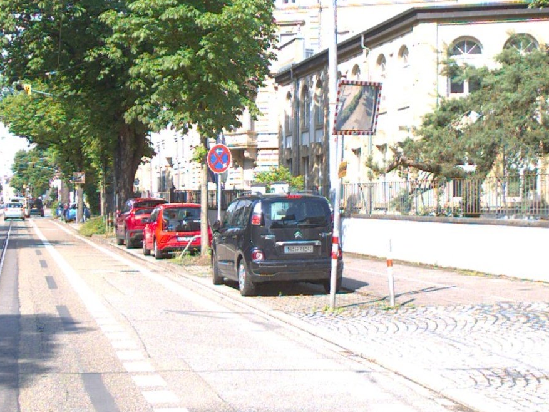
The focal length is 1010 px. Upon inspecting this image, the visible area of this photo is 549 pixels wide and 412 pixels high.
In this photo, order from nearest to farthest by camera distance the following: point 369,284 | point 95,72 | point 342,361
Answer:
point 342,361 → point 369,284 → point 95,72

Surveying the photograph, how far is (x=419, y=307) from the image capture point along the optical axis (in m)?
15.1

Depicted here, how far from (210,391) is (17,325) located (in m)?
4.99

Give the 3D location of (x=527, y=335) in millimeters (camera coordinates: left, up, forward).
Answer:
(-3025, -1482, 12249)

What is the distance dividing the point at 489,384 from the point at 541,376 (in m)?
0.62

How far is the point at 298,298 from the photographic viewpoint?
54.8ft

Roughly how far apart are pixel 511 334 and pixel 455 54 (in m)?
26.6

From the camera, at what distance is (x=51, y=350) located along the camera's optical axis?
34.7ft

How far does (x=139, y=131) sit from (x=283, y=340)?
30.1 meters

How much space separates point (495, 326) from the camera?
12.7 m

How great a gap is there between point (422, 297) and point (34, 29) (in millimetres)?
33237

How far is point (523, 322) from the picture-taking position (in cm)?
1309

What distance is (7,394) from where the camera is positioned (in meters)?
8.08

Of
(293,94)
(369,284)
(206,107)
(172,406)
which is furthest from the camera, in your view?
(293,94)

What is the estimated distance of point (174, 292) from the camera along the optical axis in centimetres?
1824

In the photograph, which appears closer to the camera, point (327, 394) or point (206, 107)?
point (327, 394)

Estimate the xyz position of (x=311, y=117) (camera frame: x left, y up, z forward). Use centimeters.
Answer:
(-186, 428, 5146)

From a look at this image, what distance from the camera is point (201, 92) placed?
24503mm

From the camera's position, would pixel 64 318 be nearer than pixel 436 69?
Yes

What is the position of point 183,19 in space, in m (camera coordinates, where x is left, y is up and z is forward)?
(2.09, 4.07, 23.07)

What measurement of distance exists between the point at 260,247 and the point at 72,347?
20.0 ft

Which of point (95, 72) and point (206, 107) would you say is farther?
point (95, 72)

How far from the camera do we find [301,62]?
5380cm
